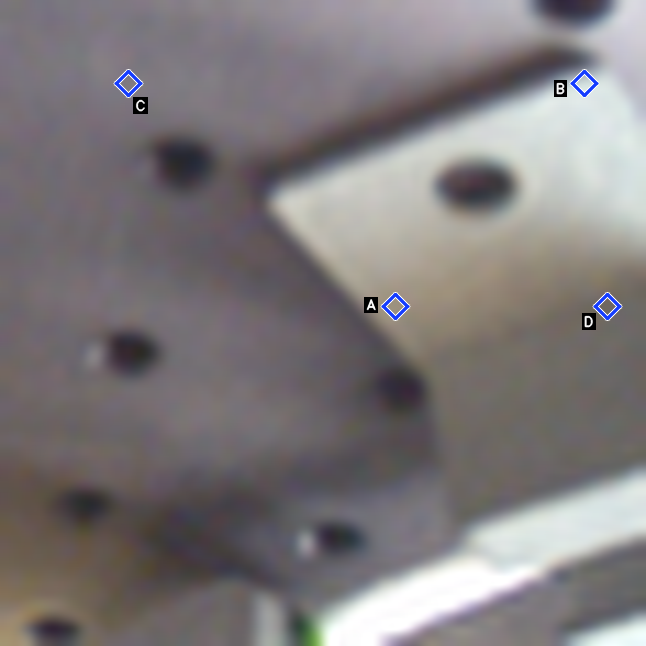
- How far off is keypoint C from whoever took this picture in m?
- roughly 0.117 metres
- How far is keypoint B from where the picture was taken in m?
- roughly 0.114 metres
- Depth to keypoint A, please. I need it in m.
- roughly 0.128 metres
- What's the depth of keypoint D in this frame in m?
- roughly 0.128 metres
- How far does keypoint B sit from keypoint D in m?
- roughly 0.027 metres
